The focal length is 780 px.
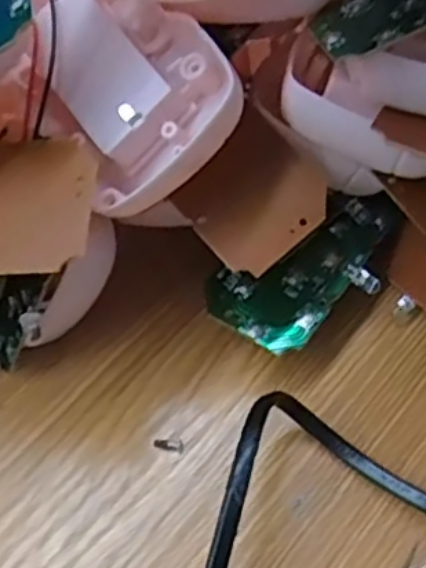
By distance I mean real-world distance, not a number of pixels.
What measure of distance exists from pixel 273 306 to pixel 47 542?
0.303 feet

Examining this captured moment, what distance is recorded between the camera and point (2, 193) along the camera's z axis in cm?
20.2

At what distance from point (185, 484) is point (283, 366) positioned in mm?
47

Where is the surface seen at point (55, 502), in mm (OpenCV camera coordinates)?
(-44, 62, 229)

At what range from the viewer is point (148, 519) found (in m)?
0.225

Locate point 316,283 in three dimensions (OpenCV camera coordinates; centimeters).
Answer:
(3.3, 0.0, 24.2)

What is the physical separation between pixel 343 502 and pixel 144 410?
0.067 metres

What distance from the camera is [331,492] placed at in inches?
8.90

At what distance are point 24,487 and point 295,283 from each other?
100 mm

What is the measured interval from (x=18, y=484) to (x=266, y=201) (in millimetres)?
108

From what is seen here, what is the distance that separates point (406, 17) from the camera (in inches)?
7.45

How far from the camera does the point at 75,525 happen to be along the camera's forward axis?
0.225 m

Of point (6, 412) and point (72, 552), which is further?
point (6, 412)

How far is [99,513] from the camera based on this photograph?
22.6 centimetres

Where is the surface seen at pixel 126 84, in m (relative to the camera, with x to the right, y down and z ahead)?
(-0.023, -0.054, 0.213)

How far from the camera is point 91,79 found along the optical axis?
21.8 cm

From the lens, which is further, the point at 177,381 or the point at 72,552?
the point at 177,381

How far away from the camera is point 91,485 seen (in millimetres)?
231

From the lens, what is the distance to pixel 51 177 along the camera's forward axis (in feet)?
0.660
